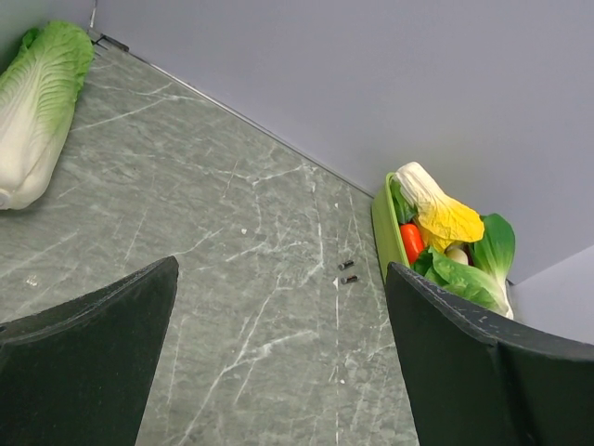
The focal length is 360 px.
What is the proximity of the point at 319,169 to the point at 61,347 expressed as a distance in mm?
740

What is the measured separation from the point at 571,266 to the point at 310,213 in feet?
2.423

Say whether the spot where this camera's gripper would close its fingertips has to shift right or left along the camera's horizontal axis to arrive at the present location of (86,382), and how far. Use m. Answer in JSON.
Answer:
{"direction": "left", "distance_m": 0.044}

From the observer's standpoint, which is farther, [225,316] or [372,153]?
[372,153]

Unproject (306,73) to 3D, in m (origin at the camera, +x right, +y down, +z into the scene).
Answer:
(0.021, -0.287, 0.686)

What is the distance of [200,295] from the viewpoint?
1.493 ft

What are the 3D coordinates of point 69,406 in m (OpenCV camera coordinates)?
(-0.051, 0.040, 0.080)

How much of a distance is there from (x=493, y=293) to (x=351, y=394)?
0.944 feet

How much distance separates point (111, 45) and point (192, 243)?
1.438 feet

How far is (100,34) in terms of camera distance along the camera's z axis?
2.173 feet

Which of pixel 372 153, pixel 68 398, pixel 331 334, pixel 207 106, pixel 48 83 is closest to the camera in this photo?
pixel 68 398

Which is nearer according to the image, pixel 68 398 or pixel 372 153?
pixel 68 398

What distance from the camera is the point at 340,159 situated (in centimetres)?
81.1

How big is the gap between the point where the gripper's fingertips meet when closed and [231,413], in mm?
312

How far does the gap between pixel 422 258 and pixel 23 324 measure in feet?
2.059

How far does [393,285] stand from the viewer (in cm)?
13.9

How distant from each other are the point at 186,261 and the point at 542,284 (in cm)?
95.7

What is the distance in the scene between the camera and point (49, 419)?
7.5cm

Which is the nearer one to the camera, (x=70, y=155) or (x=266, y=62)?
(x=70, y=155)

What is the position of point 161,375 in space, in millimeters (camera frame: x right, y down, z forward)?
(-140, 156, 374)

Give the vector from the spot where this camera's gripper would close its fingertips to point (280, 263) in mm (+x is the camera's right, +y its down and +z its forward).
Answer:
(-17, 41, 415)

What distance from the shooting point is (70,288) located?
14.74 inches

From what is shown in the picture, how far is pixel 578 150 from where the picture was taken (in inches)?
29.00

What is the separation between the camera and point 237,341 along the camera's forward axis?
446mm

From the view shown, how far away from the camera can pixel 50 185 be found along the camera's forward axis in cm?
42.8

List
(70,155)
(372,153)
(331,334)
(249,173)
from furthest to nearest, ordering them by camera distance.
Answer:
(372,153)
(249,173)
(331,334)
(70,155)

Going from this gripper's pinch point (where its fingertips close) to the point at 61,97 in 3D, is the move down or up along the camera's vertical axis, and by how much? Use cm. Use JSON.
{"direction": "up", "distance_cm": 17.0}
